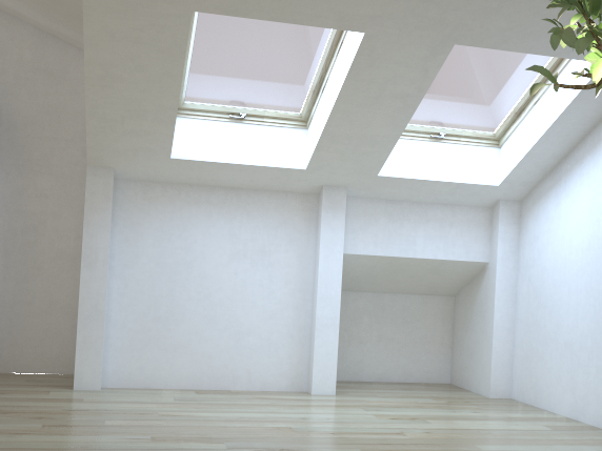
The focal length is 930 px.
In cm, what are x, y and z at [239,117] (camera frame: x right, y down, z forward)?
(-47, -83, 732)

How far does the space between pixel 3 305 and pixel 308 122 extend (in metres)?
3.09

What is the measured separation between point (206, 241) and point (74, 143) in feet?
5.29

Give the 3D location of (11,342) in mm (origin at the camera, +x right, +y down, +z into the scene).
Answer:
(-2460, 1001, 8173)

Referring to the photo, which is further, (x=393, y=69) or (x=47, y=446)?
(x=393, y=69)

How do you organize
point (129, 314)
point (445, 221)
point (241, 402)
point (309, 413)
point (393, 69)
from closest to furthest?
1. point (393, 69)
2. point (309, 413)
3. point (241, 402)
4. point (129, 314)
5. point (445, 221)

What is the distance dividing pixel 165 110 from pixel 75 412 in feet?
6.98

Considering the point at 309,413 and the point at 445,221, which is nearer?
the point at 309,413

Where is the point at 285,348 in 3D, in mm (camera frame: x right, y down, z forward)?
(-123, 1022, 7748)

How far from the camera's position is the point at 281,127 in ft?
24.3

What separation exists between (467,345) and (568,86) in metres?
6.89

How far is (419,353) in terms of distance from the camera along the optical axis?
883 centimetres

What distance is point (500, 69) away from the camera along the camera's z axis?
6843 millimetres

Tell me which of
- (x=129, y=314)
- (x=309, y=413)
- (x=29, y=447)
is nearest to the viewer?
(x=29, y=447)

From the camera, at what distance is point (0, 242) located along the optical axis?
819 cm

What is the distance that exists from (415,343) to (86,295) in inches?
125

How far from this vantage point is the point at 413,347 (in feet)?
28.9

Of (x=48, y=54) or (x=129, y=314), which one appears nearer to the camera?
(x=129, y=314)

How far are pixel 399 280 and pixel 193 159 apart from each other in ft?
7.62

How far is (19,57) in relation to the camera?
27.2 feet

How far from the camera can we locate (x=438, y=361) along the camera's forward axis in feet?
29.1

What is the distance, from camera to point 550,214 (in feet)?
24.4

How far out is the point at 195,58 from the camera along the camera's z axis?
6713 millimetres
